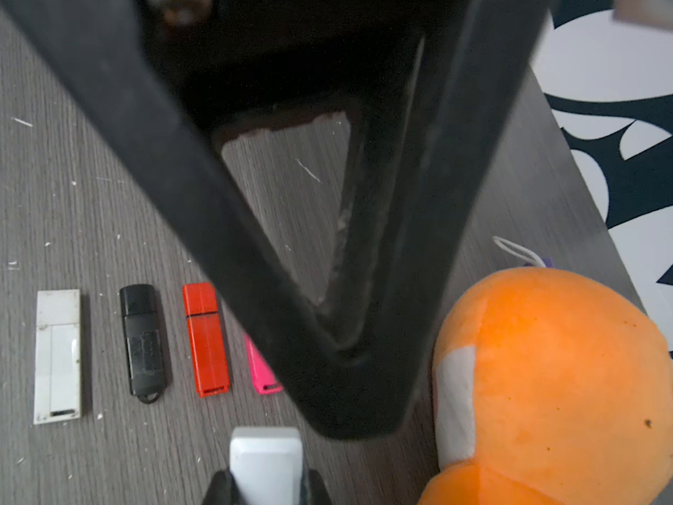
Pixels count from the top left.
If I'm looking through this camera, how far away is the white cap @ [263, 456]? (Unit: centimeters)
8.4
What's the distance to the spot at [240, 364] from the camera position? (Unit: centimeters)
19.0
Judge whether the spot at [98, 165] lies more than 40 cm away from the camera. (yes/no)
No
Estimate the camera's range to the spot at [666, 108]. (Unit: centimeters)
41.9
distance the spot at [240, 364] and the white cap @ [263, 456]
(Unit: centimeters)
11.1
